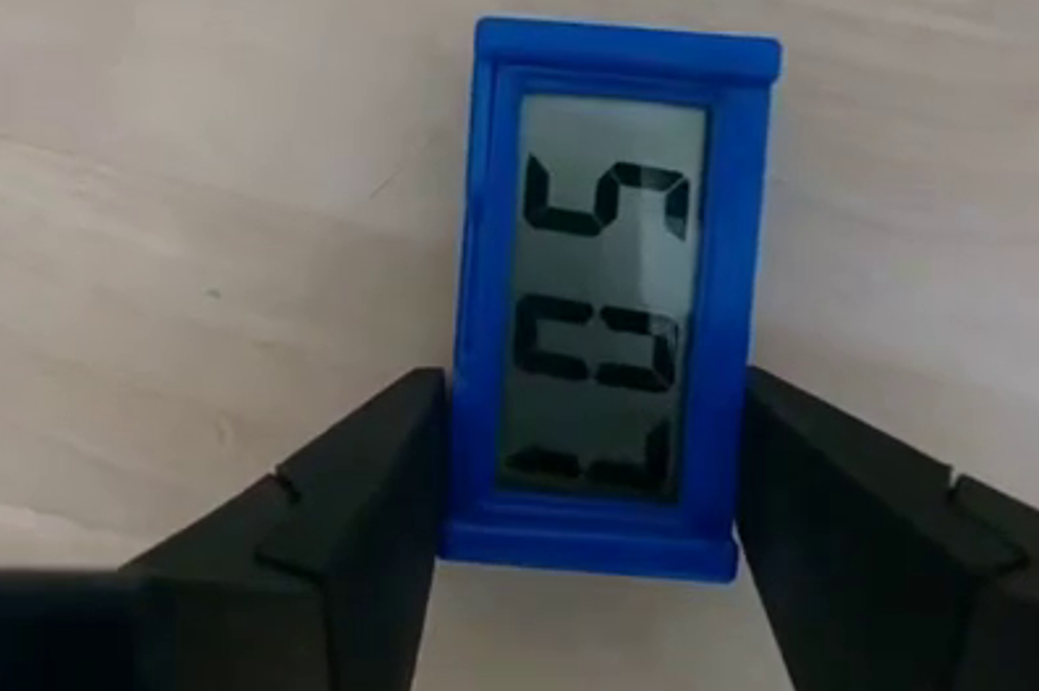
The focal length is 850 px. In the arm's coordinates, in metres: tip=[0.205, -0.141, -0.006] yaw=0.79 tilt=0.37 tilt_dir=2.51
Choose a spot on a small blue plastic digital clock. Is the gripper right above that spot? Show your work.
Small blue plastic digital clock: at (611, 328)
Where the gripper would land: (581, 400)
Gap right in the picture ≈ 0.004 m
Gap up in the picture ≈ 0.011 m
Picture right, in the arm's axes = (cos(yaw), sin(yaw)) = (cos(0.79), sin(0.79)) = (0.704, 0.710)
Picture up, in the arm's axes = (-sin(yaw), cos(yaw)) = (-0.710, 0.704)
Move = gap right × picture right + gap up × picture up = 0.004 × (0.704, 0.710) + 0.011 × (-0.710, 0.704) = (-0.005, 0.011) m
New position = tip + move = (0.205, -0.141) + (-0.005, 0.011) = (0.200, -0.130) m
Length of the move = √((-0.005)² + 0.011²) = 0.012 m
Lined up (within 0.02 m)? 0.012 < 0.02, so yes
